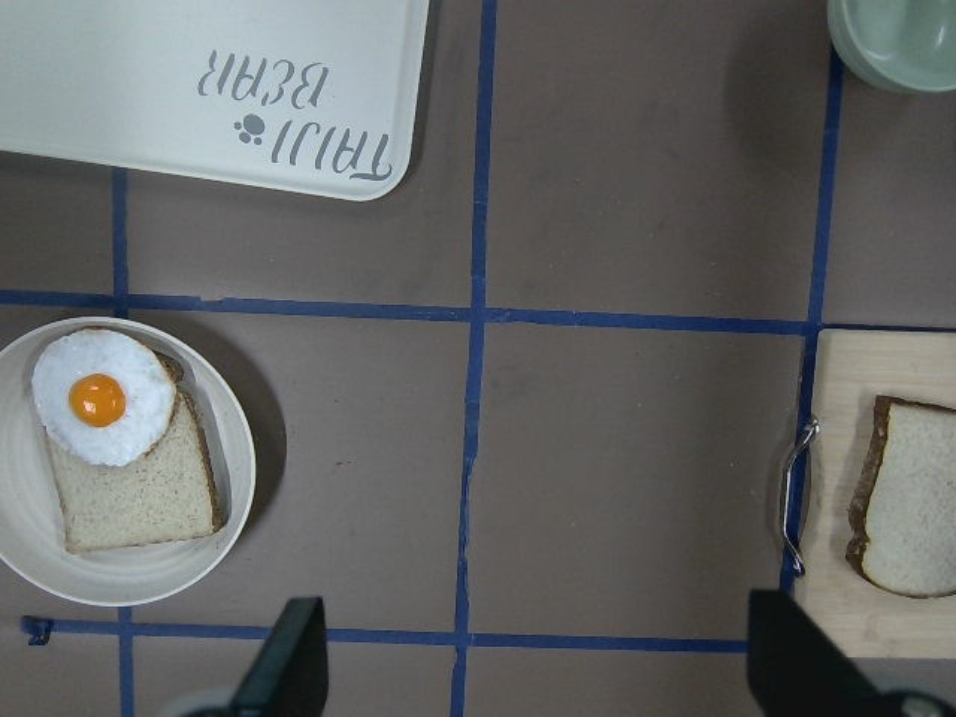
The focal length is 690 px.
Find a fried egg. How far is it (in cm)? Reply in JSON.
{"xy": [105, 392], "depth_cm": 45.3}
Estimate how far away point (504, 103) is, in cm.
46.6
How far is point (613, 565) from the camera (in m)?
0.508
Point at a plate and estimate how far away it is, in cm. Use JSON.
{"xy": [124, 575], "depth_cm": 48.9}
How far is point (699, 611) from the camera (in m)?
0.514
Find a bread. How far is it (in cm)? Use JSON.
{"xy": [901, 548], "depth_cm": 48.4}
